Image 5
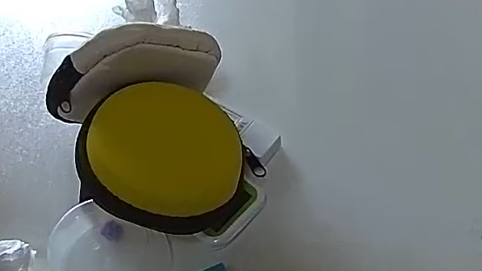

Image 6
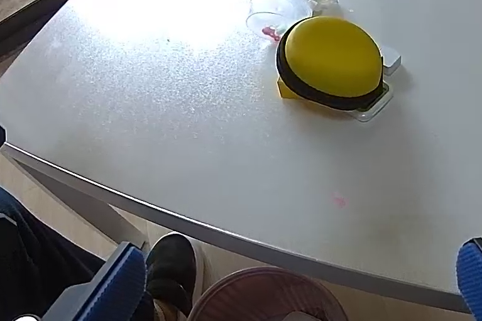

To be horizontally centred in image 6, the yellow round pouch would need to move left.
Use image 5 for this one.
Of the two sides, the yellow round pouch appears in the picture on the left.
